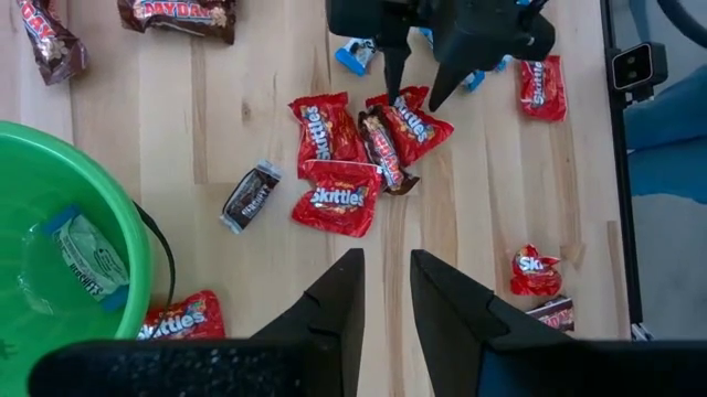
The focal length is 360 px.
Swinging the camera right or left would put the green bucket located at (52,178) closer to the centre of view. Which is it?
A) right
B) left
B) left

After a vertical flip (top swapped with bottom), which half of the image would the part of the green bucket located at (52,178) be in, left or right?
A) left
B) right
A) left

